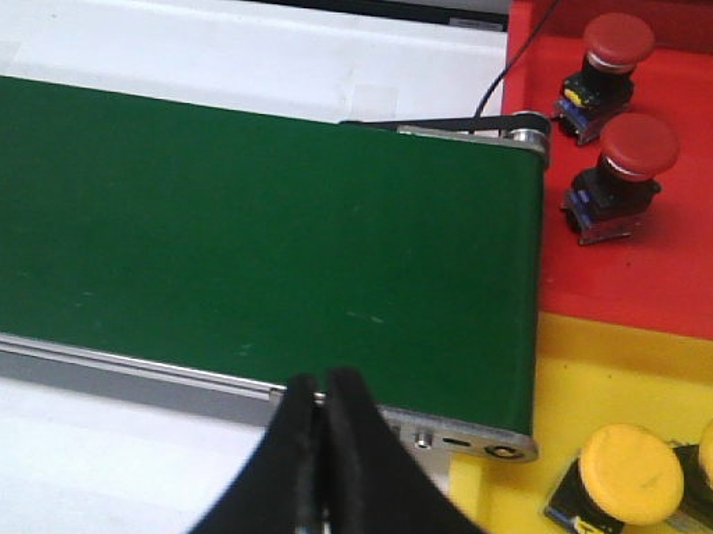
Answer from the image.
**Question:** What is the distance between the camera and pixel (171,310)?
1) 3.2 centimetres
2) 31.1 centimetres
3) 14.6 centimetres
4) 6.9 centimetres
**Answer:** 2

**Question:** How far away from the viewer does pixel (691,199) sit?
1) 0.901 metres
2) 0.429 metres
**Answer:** 2

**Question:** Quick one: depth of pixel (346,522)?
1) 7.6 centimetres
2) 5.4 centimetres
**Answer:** 1

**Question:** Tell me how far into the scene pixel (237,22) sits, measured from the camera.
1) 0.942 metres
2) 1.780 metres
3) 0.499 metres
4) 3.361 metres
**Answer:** 3

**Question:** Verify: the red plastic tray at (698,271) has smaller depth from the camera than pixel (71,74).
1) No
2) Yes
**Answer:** 2

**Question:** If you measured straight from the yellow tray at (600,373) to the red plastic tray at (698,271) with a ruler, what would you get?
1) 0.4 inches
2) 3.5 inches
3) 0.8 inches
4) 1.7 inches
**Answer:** 2

